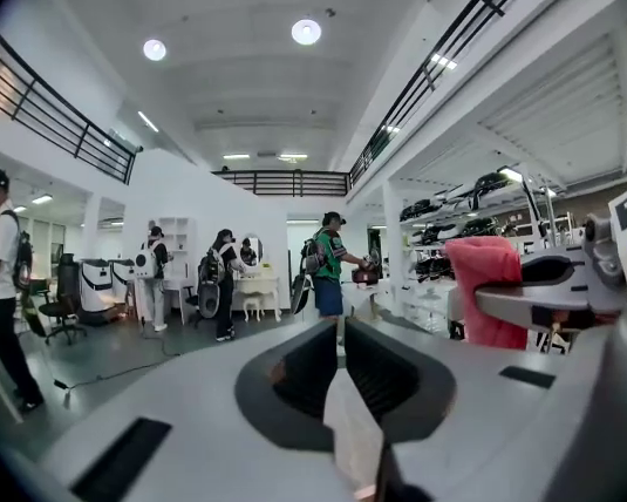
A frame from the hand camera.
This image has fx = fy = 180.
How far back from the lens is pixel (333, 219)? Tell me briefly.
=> Around 217cm.
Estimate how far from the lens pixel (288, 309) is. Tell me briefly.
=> It's roughly 358cm from the lens.
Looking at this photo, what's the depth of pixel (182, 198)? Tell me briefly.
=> The depth is 308cm.
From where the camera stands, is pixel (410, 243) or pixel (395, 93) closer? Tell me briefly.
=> Pixel (410, 243) is the nearer one.
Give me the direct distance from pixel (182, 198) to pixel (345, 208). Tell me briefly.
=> ~425cm
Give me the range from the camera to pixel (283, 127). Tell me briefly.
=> Its depth is about 555cm.
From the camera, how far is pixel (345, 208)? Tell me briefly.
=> About 529cm from the camera.
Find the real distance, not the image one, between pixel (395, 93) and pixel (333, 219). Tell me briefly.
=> Around 386cm.
